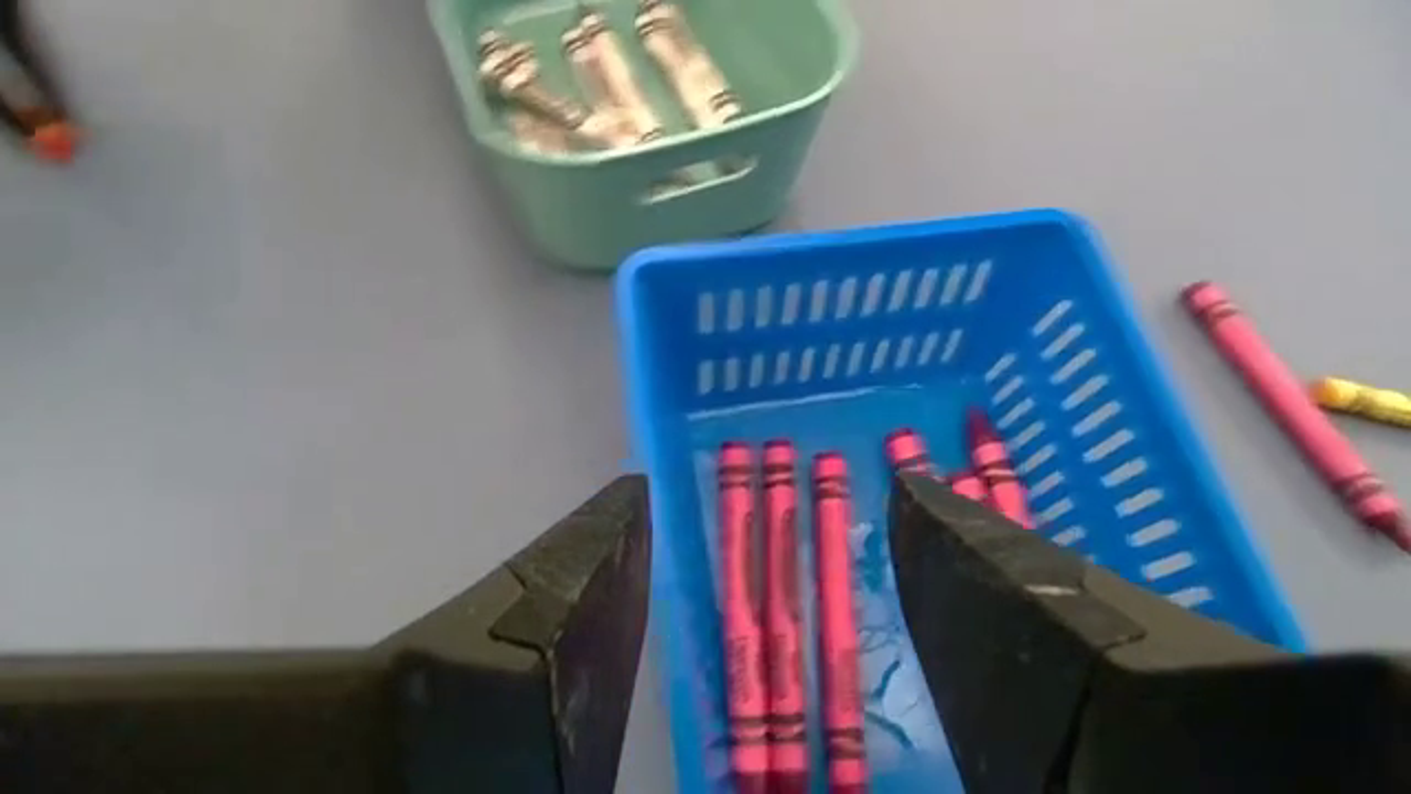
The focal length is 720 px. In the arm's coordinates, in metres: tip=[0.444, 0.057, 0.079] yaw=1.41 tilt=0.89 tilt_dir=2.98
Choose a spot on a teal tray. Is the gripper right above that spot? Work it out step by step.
Teal tray: at (728, 188)
Going straight down, the gripper lands at: (748, 620)
Offset right in the image ≈ -0.003 m
Offset up in the image ≈ 0.112 m
Image right, in the arm's axes = (cos(yaw), sin(yaw)) = (cos(1.41), sin(1.41)) = (0.160, 0.987)
Image up, in the arm's axes = (-sin(yaw), cos(yaw)) = (-0.987, 0.160)
Move = offset right × image right + offset up × image up = -0.003 × (0.160, 0.987) + 0.112 × (-0.987, 0.160) = (-0.111, 0.015) m
Goal = tip + move = (0.444, 0.057) + (-0.111, 0.015) = (0.333, 0.072) m
Distance to move = √((-0.111)² + 0.015²) = 0.112 m
Lined up (within 0.02 m)? 0.112 ≥ 0.02, so no
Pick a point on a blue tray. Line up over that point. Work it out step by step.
Blue tray: at (1037, 378)
Going straight down, the gripper lands at: (748, 620)
Offset right in the image ≈ 0.076 m
Offset up in the image ≈ 0.057 m
Image right, in the arm's axes = (cos(yaw), sin(yaw)) = (cos(1.41), sin(1.41)) = (0.160, 0.987)
Image up, in the arm's axes = (-sin(yaw), cos(yaw)) = (-0.987, 0.160)
Move = offset right × image right + offset up × image up = 0.076 × (0.160, 0.987) + 0.057 × (-0.987, 0.160) = (-0.044, 0.084) m
Goal = tip + move = (0.444, 0.057) + (-0.044, 0.084) = (0.400, 0.141) m
Distance to move = √((-0.044)² + 0.084²) = 0.095 m
Lined up to begin with (within 0.02 m)? 0.095 ≥ 0.02, so no
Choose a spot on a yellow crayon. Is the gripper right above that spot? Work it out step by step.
Yellow crayon: at (1363, 398)
Going straight down, the gripper lands at: (748, 620)
Offset right in the image ≈ 0.181 m
Offset up in the image ≈ 0.064 m
Image right, in the arm's axes = (cos(yaw), sin(yaw)) = (cos(1.41), sin(1.41)) = (0.160, 0.987)
Image up, in the arm's axes = (-sin(yaw), cos(yaw)) = (-0.987, 0.160)
Move = offset right × image right + offset up × image up = 0.181 × (0.160, 0.987) + 0.064 × (-0.987, 0.160) = (-0.034, 0.189) m
Goal = tip + move = (0.444, 0.057) + (-0.034, 0.189) = (0.410, 0.246) m
Distance to move = √((-0.034)² + 0.189²) = 0.192 m
Lined up (within 0.02 m)? 0.192 ≥ 0.02, so no
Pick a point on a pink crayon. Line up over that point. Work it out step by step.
Pink crayon: at (1293, 409)
Going straight down, the gripper lands at: (748, 620)
Offset right in the image ≈ 0.159 m
Offset up in the image ≈ 0.060 m
Image right, in the arm's axes = (cos(yaw), sin(yaw)) = (cos(1.41), sin(1.41)) = (0.160, 0.987)
Image up, in the arm's axes = (-sin(yaw), cos(yaw)) = (-0.987, 0.160)
Move = offset right × image right + offset up × image up = 0.159 × (0.160, 0.987) + 0.060 × (-0.987, 0.160) = (-0.034, 0.167) m
Goal = tip + move = (0.444, 0.057) + (-0.034, 0.167) = (0.410, 0.224) m
Distance to move = √((-0.034)² + 0.167²) = 0.170 m
Lined up to begin with (within 0.02 m)? 0.170 ≥ 0.02, so no
